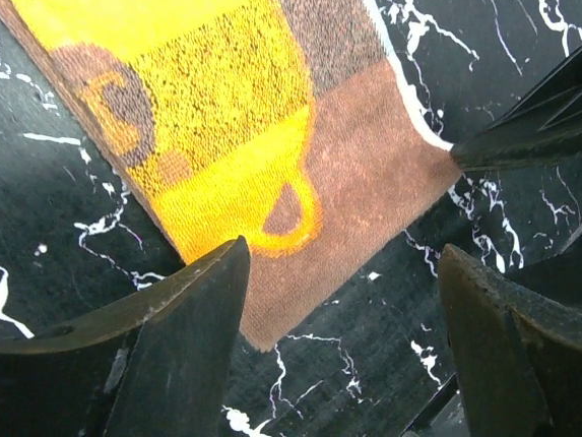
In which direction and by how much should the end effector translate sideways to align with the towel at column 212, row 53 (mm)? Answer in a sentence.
The left-right offset of the towel at column 212, row 53 with respect to the end effector is 50mm to the left.
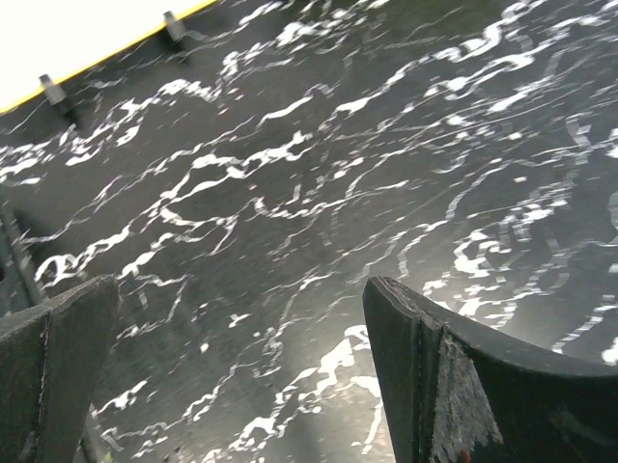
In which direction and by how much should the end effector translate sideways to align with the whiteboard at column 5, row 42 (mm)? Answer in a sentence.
The left-right offset of the whiteboard at column 5, row 42 with respect to the end effector is 243mm to the left.
